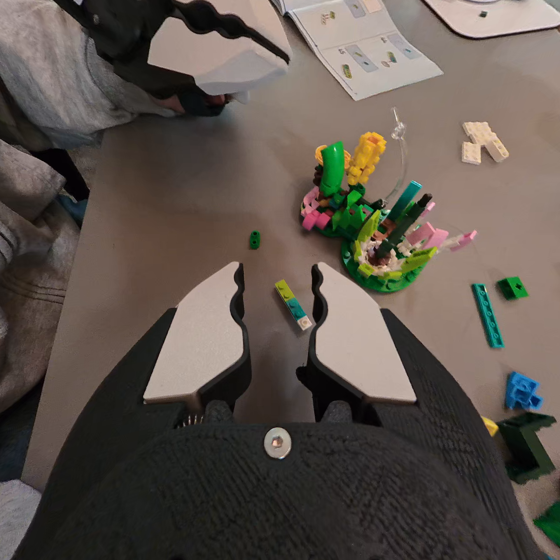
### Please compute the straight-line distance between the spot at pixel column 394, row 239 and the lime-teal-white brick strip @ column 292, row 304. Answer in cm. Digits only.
8.0

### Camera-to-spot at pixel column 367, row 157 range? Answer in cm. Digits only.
16.1

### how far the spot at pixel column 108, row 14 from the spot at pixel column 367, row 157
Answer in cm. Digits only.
19.2

